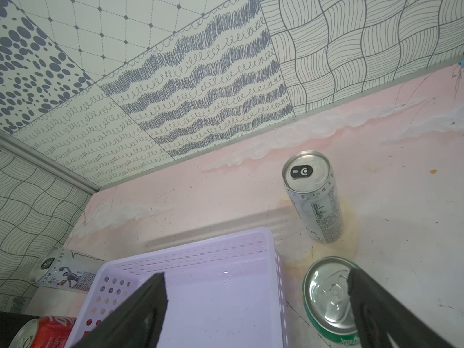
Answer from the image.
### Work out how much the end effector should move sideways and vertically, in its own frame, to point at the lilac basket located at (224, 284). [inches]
left by 2.2 in, down by 8.7 in

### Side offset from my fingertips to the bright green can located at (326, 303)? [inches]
right by 2.4 in

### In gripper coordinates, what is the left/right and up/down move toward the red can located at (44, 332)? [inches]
left by 12.7 in, down by 9.8 in

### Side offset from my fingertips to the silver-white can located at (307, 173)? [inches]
right by 2.2 in

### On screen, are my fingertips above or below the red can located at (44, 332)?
above

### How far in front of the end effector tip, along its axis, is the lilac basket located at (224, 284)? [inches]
6.0 in

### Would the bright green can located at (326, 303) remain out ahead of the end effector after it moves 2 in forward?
no

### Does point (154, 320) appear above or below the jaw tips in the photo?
below

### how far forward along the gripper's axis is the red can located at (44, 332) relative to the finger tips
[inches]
3.8 in

